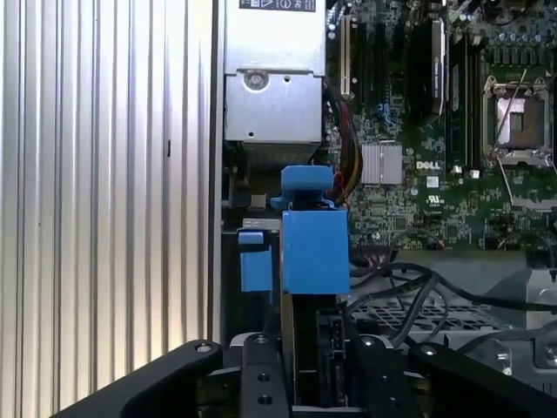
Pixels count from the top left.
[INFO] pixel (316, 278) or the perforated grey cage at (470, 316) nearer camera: Pixel (316, 278)
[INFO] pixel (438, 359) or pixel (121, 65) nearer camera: Pixel (438, 359)
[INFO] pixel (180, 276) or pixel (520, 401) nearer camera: Pixel (520, 401)
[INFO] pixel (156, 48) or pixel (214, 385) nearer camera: Pixel (214, 385)
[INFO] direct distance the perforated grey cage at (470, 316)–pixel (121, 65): 44.3 centimetres
